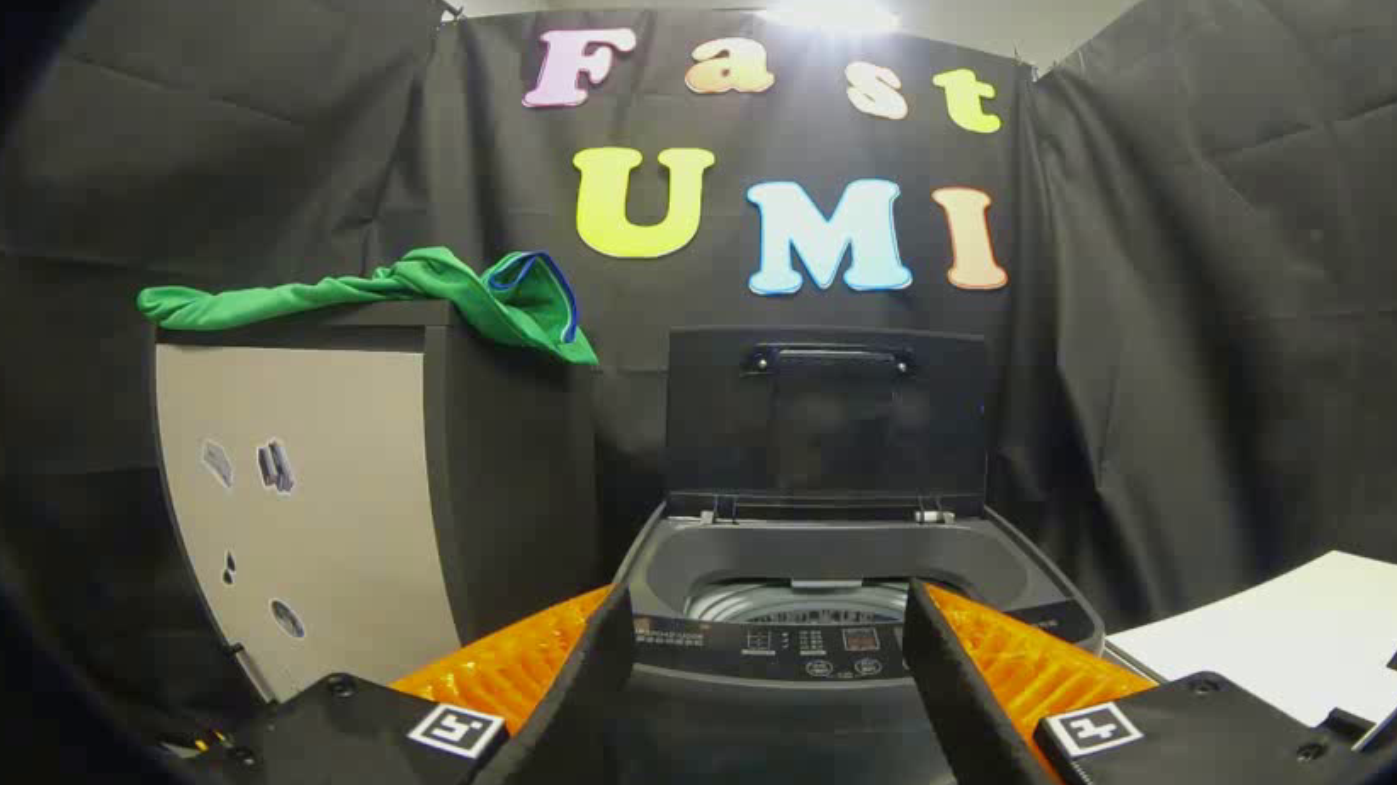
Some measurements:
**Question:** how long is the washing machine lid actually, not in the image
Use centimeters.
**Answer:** 33.9 cm

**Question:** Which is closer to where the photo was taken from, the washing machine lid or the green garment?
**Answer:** the green garment

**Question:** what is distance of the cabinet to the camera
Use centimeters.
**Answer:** 25.8 cm

